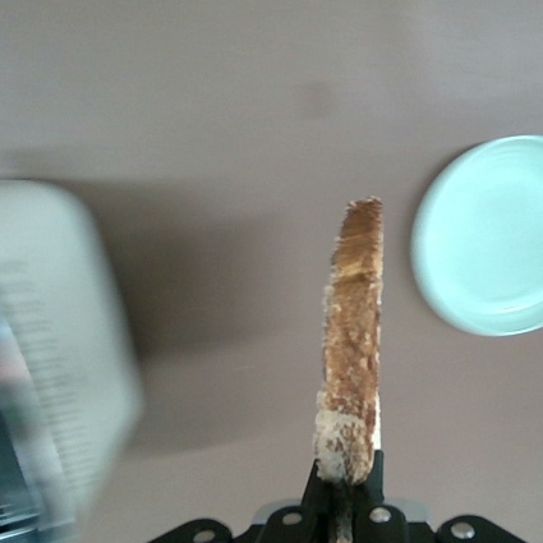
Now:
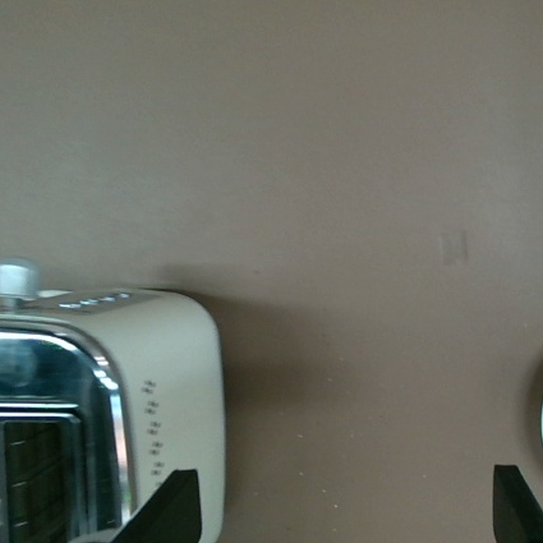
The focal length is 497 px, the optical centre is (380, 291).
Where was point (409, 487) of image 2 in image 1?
[313, 339]
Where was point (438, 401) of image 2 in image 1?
[326, 256]
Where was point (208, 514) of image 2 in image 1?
[119, 394]
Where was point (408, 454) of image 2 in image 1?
[306, 310]
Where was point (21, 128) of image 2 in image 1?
out of view
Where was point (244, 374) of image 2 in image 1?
[127, 260]
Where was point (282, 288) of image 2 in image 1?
[146, 165]
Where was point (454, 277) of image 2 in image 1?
[320, 131]
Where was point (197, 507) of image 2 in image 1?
on the gripper
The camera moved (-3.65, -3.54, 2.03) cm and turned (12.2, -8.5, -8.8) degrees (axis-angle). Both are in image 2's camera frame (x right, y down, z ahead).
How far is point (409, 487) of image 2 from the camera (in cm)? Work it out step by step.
Match in image 1: (313, 339)
Lens distortion: small
Corrected for the turn = (313, 339) rotated by (-12.2, 8.5, 8.8) degrees = (371, 443)
Shift in y = 443 − 487 = -44 px
Pixels from centre = 443 − 291 = 152 px
Depth = (focal length × move down − pixels from centre × move ahead) ÷ shift = (497 × (-3.54) − 152 × 2.03) ÷ (-44) = (-1759.38 − 308.56) ÷ (-44) = -2067.94 ÷ (-44) = 47.0 cm
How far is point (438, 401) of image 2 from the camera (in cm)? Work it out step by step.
Match in image 1: (326, 256)
Lens distortion: small
Corrected for the turn = (326, 256) rotated by (-12.2, 8.5, 8.8) degrees = (398, 360)
Shift in y = 360 − 401 = -41 px
Pixels from centre = 360 − 291 = 69 px
Depth = (focal length × move down − pixels from centre × move ahead) ÷ shift = (497 × (-3.54) − 69 × 2.03) ÷ (-41) = (-1759.38 − 140.07) ÷ (-41) = -1899.45 ÷ (-41) = 46.3 cm
